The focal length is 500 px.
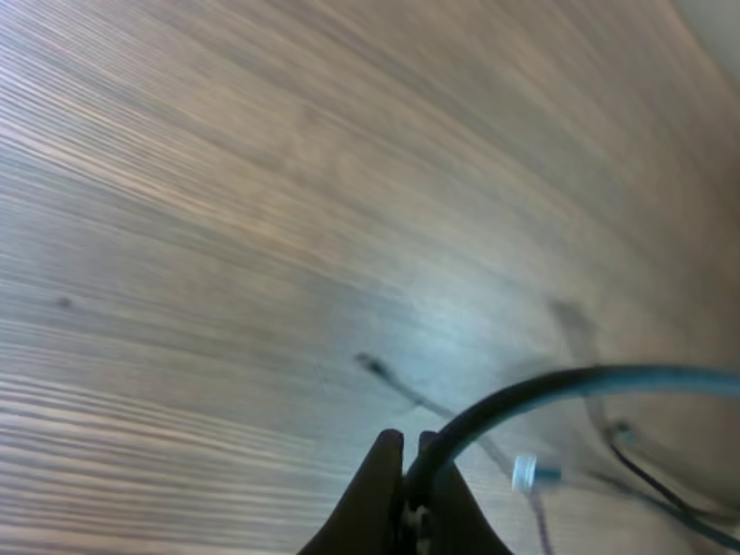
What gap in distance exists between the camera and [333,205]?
363mm

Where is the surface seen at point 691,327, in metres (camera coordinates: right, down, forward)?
(0.412, 0.064, 0.604)

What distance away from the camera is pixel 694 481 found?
27.05 inches

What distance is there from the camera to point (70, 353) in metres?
0.311

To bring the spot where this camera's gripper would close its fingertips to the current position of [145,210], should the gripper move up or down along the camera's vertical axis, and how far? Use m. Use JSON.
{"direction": "up", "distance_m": 0.074}

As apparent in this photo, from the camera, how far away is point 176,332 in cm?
33.4

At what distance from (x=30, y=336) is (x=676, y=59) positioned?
1.989 ft

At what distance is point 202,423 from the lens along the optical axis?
35.3 cm

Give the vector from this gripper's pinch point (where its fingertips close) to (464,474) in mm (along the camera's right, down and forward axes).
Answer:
(84, 156, 380)

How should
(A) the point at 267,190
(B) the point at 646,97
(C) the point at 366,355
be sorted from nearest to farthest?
(A) the point at 267,190 < (C) the point at 366,355 < (B) the point at 646,97

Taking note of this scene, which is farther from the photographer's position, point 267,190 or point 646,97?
point 646,97

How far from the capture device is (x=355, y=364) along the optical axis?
15.62 inches

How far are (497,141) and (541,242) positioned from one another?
10.9 centimetres

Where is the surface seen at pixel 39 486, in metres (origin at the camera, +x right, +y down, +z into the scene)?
(-0.199, 0.126, 0.318)

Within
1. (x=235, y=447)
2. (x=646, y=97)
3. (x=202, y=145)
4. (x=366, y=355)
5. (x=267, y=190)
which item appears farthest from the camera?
(x=646, y=97)

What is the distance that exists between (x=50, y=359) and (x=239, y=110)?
18.6 centimetres

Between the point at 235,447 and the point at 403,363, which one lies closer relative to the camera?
the point at 235,447

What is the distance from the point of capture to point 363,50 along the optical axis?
1.149 ft

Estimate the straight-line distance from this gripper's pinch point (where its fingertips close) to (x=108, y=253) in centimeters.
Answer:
27.2

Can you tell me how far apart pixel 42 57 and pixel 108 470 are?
24.6 cm

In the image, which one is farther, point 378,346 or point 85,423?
point 378,346

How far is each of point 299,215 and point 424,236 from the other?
0.105 metres

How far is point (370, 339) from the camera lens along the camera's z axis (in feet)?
1.308

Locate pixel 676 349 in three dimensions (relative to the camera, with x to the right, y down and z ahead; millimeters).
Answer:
(387, 91, 597)

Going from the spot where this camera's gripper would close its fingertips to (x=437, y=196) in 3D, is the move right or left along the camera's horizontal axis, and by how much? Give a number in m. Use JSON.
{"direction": "right", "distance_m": 0.047}

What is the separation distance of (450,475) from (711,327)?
2.329 feet

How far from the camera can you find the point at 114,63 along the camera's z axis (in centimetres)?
29.1
